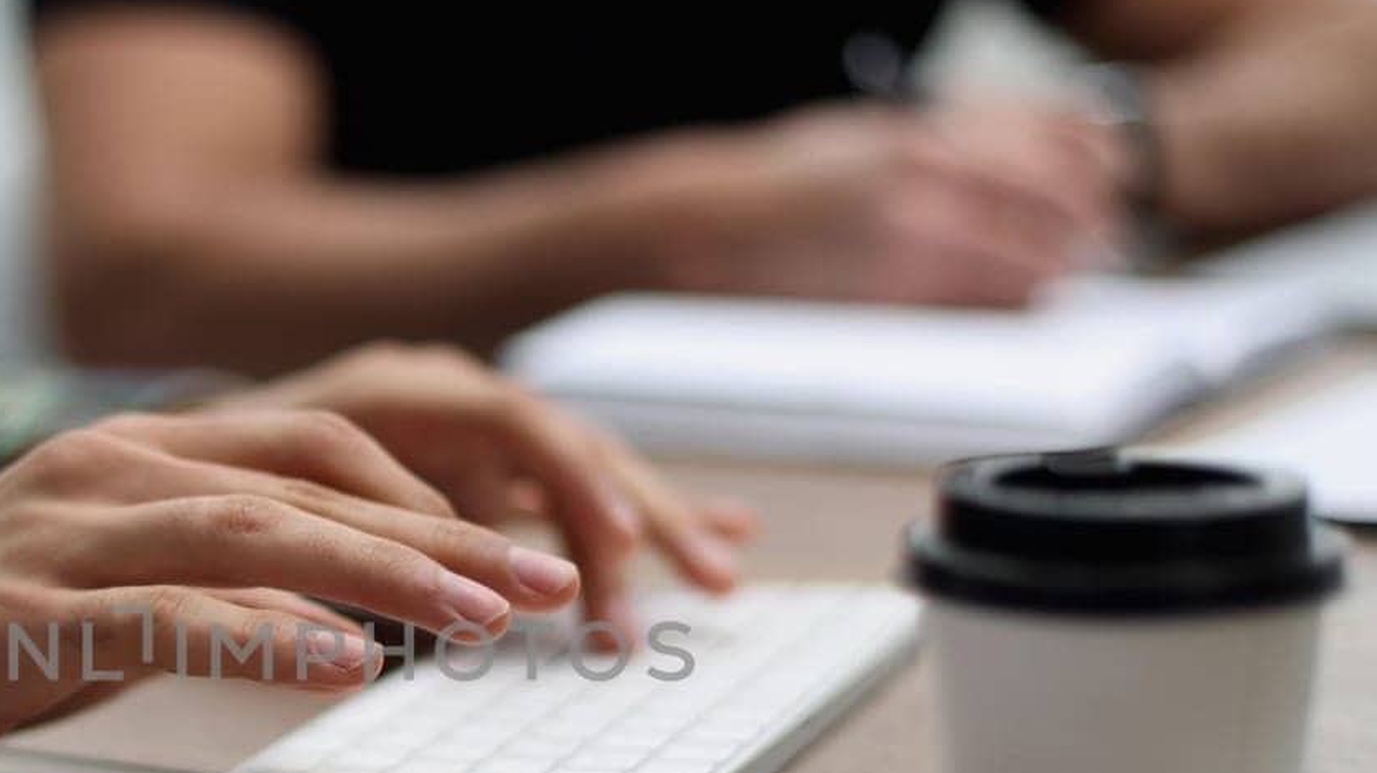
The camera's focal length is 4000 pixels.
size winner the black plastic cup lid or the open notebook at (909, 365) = open notebook
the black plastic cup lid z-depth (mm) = 704
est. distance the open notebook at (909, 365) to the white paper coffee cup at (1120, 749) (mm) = 647
